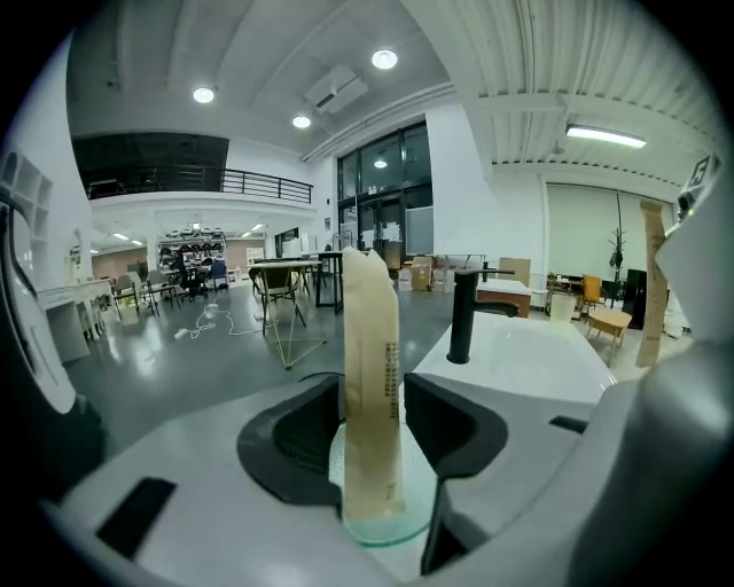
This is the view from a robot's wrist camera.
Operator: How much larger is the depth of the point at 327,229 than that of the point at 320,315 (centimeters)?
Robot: 406 cm
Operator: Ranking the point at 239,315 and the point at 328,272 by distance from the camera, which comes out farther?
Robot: The point at 328,272
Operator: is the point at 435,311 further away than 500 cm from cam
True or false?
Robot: False
